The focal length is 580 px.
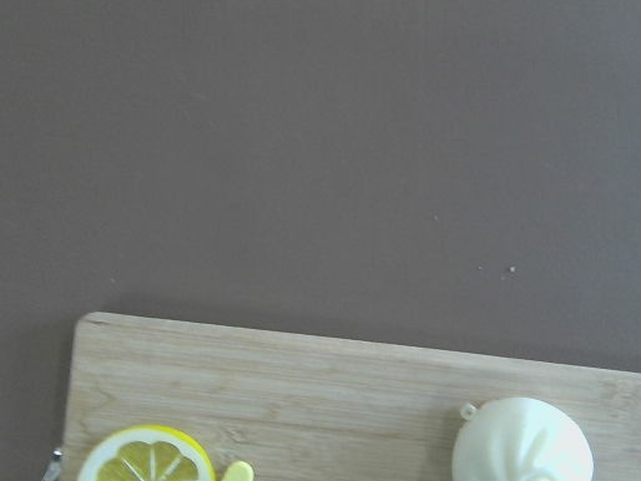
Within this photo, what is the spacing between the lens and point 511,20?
0.27 meters

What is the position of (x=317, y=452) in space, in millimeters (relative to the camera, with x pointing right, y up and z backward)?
(-1, -95, -257)

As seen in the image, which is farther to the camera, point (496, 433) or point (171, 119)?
point (171, 119)

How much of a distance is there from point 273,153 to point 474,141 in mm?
93

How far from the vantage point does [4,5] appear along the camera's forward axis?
0.852 ft

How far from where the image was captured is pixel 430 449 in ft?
0.85

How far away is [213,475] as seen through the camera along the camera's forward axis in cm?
25.4

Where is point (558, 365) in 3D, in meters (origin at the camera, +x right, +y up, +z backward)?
(0.110, -0.058, -0.263)

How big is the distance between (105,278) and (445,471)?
0.18 metres

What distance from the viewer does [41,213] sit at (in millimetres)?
265

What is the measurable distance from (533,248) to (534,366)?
0.183 feet

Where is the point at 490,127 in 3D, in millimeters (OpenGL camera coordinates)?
(79, 53, -270)

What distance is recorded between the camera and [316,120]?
26.7cm

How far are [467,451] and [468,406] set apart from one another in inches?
0.81

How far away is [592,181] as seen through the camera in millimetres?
273

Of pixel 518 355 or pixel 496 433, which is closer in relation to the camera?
pixel 496 433

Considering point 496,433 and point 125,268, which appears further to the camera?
point 125,268

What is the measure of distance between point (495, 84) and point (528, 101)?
0.02 metres

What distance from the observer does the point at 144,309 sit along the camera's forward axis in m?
0.27

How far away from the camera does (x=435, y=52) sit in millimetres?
268

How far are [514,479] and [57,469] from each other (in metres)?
0.20
